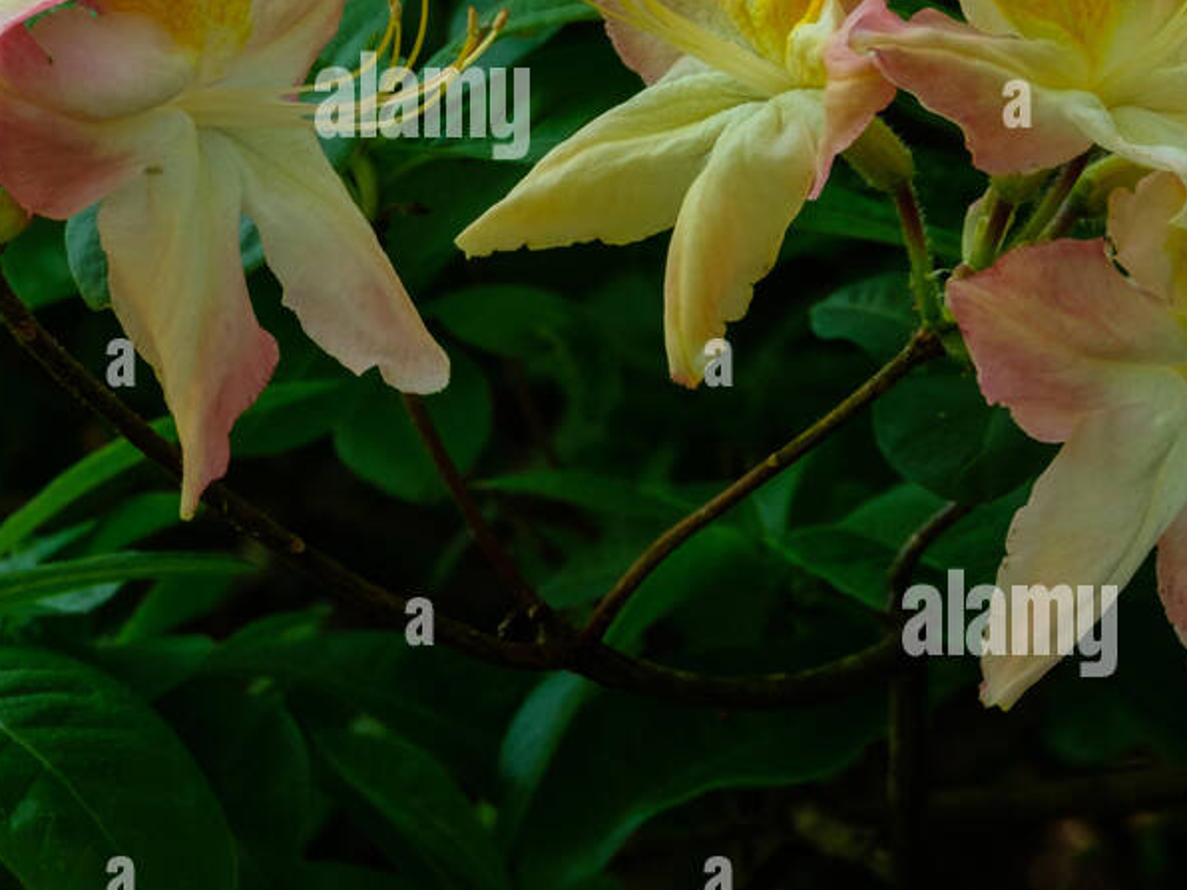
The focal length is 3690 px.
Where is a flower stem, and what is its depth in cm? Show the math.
Position in the image: (755, 480)
Opposite edges: (578, 636), (933, 333)
Size in pixels = sqrt((933 - 578)**2 + (636 - 333)**2) = 467 px
True size ~ 4.2 cm
Depth = focal length * true size / size in pixels = 3690 * 4.2 / 467 = 33.2 cm
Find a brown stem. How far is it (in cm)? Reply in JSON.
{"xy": [393, 600], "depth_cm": 34.6}
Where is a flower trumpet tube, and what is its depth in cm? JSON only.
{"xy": [192, 128], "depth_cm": 31.9}
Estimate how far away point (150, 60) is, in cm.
31.3
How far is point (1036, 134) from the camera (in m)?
0.301
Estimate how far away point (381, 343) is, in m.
0.318
